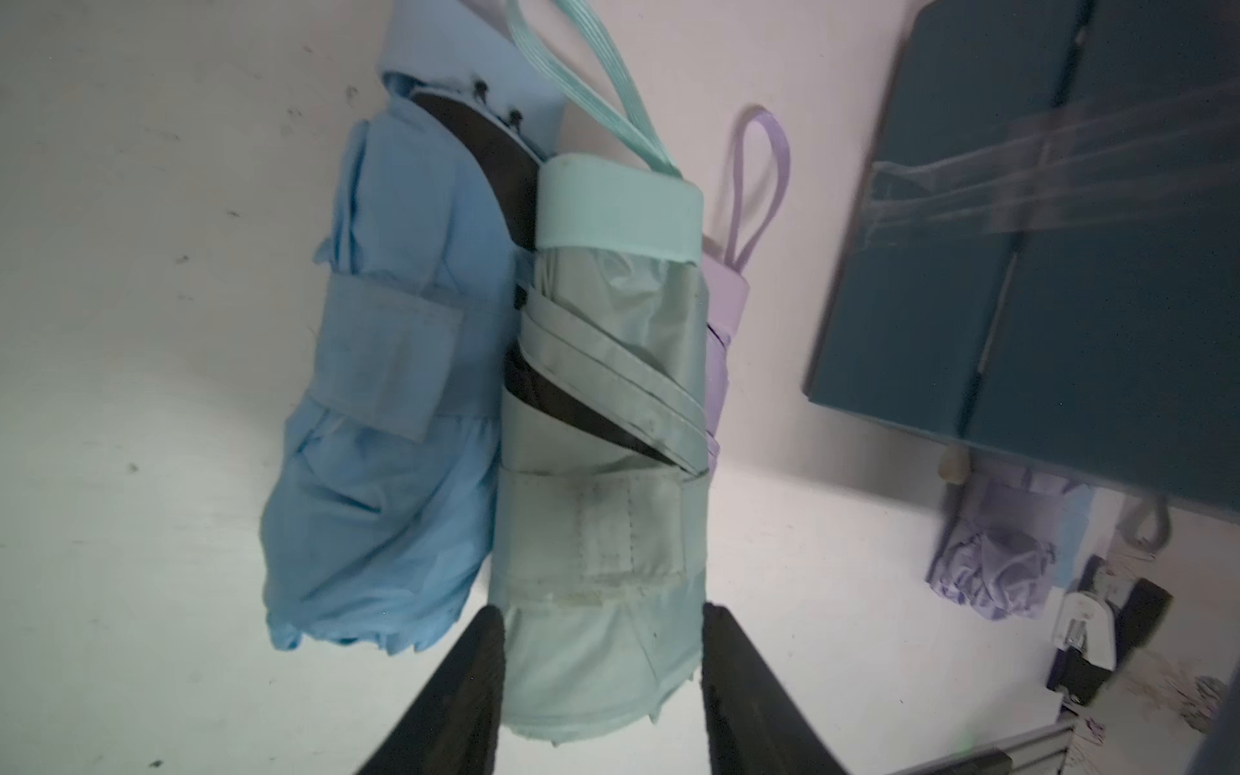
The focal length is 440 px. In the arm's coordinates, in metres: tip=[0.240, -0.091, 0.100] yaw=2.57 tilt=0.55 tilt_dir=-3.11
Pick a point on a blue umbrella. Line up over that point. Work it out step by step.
Blue umbrella: pixel (396, 402)
Where the gripper would land: (568, 565)
Error right in the image ≈ -0.038 m
Error up in the image ≈ 0.043 m
Image right, in the arm's axes = (cos(yaw), sin(yaw)) = (cos(2.57), sin(2.57)) = (-0.841, 0.541)
Image up, in the arm's axes = (-sin(yaw), cos(yaw)) = (-0.541, -0.841)
Move = error right · image right + error up · image up = -0.038 · (-0.841, 0.541) + 0.043 · (-0.541, -0.841) = (0.009, -0.057) m
Target = tip + move = (0.240, -0.091) + (0.009, -0.057) = (0.249, -0.148) m
Distance to move = √(0.009² + (-0.057)²) = 0.058 m
Lined up before the move (within 0.02 m)? 0.058 ≥ 0.02, so no
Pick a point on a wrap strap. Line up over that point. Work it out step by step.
Wrap strap: pixel (604, 530)
Where the gripper would land: (568, 565)
Error right in the image ≈ 0.010 m
Error up in the image ≈ 0.008 m
Image right, in the arm's axes = (cos(yaw), sin(yaw)) = (cos(2.57), sin(2.57)) = (-0.841, 0.541)
Image up, in the arm's axes = (-sin(yaw), cos(yaw)) = (-0.541, -0.841)
Move = error right · image right + error up · image up = 0.010 · (-0.841, 0.541) + 0.008 · (-0.541, -0.841) = (-0.013, -0.001) m
Target = tip + move = (0.240, -0.091) + (-0.013, -0.001) = (0.227, -0.092) m
Distance to move = √((-0.013)² + (-0.001)²) = 0.013 m
Lined up before the move (within 0.02 m)? 0.013 < 0.02, so yes
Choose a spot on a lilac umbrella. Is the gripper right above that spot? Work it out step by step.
Lilac umbrella: pixel (722, 322)
Where the gripper would land: (568, 565)
Error right in the image ≈ 0.083 m
Error up in the image ≈ 0.058 m
Image right, in the arm's axes = (cos(yaw), sin(yaw)) = (cos(2.57), sin(2.57)) = (-0.841, 0.541)
Image up, in the arm's axes = (-sin(yaw), cos(yaw)) = (-0.541, -0.841)
Move = error right · image right + error up · image up = 0.083 · (-0.841, 0.541) + 0.058 · (-0.541, -0.841) = (-0.101, -0.004) m
Target = tip + move = (0.240, -0.091) + (-0.101, -0.004) = (0.139, -0.095) m
Distance to move = √((-0.101)² + (-0.004)²) = 0.101 m
Lined up (within 0.02 m)? 0.101 ≥ 0.02, so no
